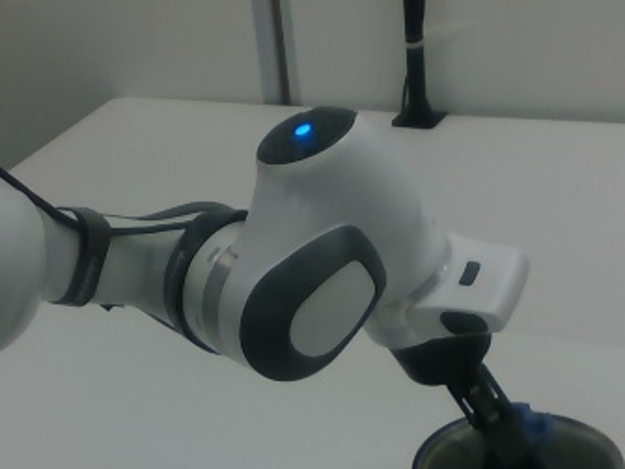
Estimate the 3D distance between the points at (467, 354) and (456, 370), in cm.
1.5
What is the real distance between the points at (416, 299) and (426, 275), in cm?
1.8
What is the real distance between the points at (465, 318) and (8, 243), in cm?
32.9
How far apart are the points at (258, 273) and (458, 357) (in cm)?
19.4
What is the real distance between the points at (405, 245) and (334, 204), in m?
0.07
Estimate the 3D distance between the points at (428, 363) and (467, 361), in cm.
3.0
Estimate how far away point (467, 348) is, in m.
0.83
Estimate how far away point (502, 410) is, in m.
0.83
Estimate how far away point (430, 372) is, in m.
0.84
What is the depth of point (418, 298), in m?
0.78
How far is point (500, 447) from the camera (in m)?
0.85
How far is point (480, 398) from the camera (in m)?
0.85
